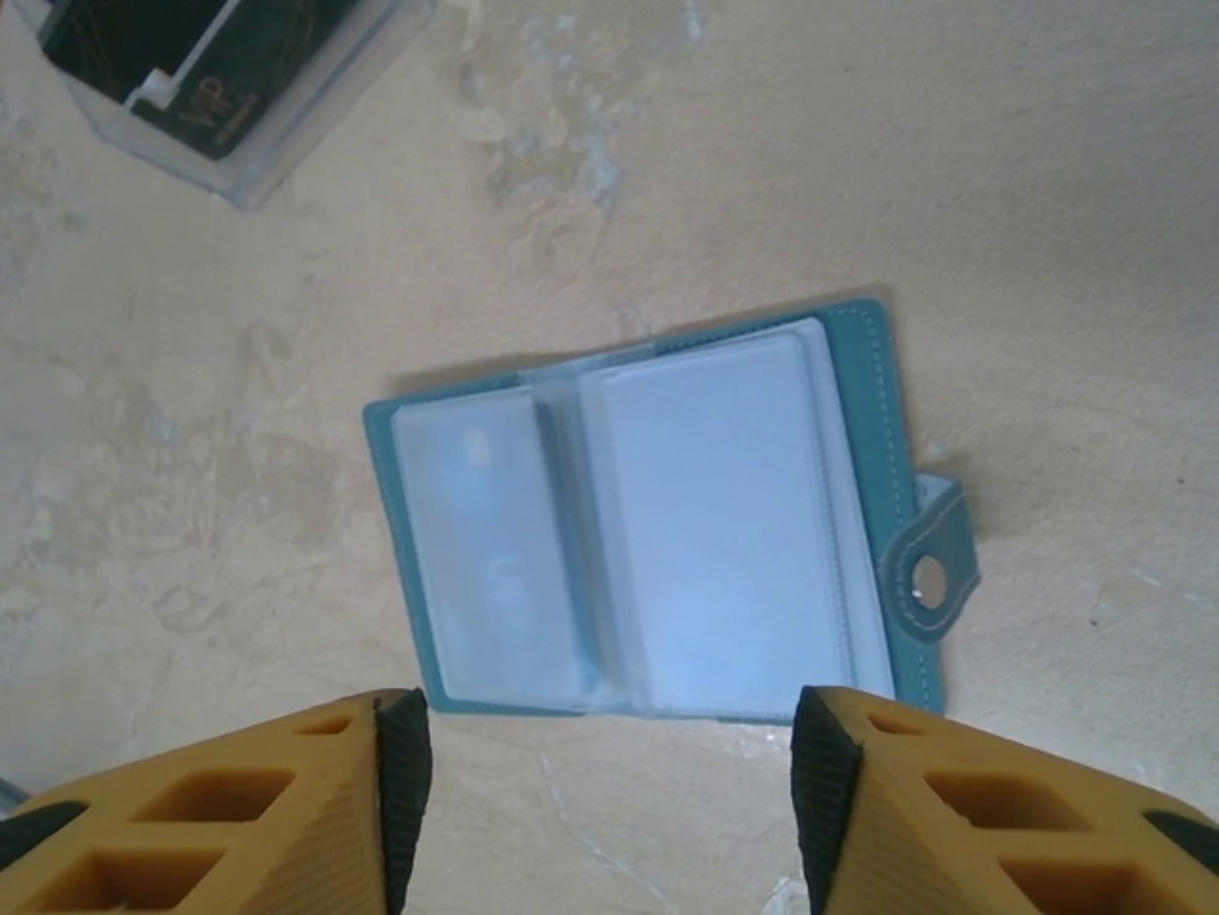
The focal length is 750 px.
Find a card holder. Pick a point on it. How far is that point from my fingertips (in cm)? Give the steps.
Where the fingertips would meet: pixel (610, 723), depth ≈ 9.4 cm
Card holder: pixel (671, 525), depth ≈ 19.7 cm
Forward = object depth - fingertip depth = 19.7 - 9.4 = 10.3 cm
Right of the fingertips ≈ 1.7 cm
Down from the fingertips ≈ -1.5 cm
Straight-line distance = sqrt(forward^2 + right^2 + down^2) = sqrt(10.3^2 + 1.7^2 + (-1.5)^2) = 10.5 cm
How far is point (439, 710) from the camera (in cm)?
25.1
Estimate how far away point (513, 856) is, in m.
0.248
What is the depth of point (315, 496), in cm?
27.3
